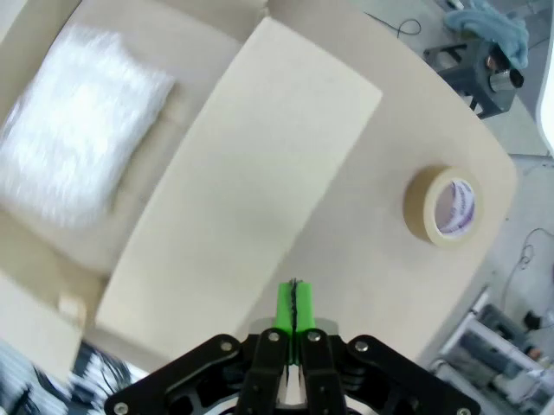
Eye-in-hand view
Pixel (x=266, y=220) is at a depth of 255 mm.
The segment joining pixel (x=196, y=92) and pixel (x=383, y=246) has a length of 310 mm.
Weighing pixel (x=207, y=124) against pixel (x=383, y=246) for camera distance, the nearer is pixel (x=207, y=124).
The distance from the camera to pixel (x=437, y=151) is 392 mm.
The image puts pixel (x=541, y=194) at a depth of 1587 mm.
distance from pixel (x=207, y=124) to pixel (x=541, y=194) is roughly 2330 mm
